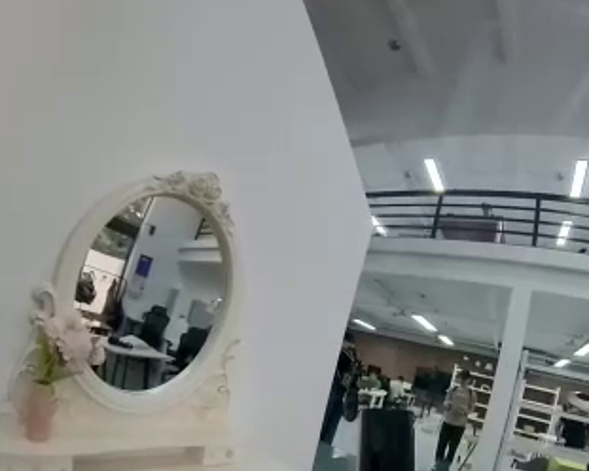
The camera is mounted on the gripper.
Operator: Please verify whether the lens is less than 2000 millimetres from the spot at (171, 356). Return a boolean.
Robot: true
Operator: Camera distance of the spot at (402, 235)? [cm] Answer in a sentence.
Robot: From the viewpoint of this photo, the spot at (402, 235) is 365.0 centimetres away.
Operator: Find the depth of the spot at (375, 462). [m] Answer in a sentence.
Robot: The estimated depth of the spot at (375, 462) from the camera is 0.075 metres.
